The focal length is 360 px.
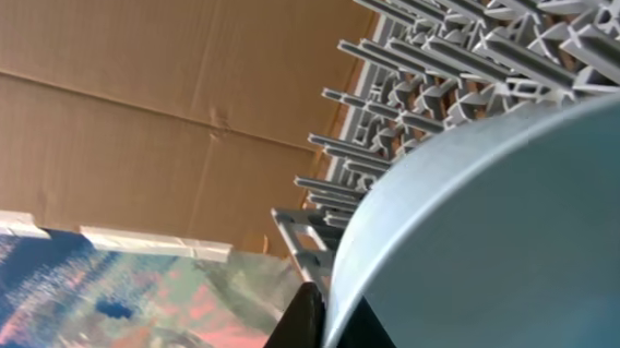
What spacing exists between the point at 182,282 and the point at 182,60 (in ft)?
1.222

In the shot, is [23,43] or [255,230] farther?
[255,230]

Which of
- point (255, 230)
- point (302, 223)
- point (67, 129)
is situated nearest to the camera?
point (302, 223)

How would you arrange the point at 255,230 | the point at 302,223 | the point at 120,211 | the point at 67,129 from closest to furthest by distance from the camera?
1. the point at 302,223
2. the point at 67,129
3. the point at 120,211
4. the point at 255,230

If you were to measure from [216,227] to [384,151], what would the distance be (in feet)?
1.076

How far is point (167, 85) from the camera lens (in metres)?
0.501

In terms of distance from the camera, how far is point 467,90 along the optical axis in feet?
0.992

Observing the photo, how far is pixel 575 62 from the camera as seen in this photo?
0.216 meters

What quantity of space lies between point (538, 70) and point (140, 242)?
57.6cm

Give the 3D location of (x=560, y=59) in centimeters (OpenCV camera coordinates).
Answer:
(16.5, -7.5, 22.6)

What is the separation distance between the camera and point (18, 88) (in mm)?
455

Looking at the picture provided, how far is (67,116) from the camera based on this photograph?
481 mm

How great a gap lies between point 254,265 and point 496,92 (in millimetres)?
511

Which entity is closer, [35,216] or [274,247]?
[35,216]

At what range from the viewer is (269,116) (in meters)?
0.555

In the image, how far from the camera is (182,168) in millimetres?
549

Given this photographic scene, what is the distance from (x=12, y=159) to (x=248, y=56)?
1.135 feet

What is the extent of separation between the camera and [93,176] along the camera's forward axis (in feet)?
1.699

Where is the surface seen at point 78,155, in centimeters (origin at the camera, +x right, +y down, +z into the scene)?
(-32.4, -2.6, 50.2)

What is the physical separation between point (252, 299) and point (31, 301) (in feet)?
1.147

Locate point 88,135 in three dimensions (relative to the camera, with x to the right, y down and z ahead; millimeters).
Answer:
(-305, -53, 496)

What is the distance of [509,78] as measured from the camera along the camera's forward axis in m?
0.259

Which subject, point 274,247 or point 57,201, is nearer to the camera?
point 57,201
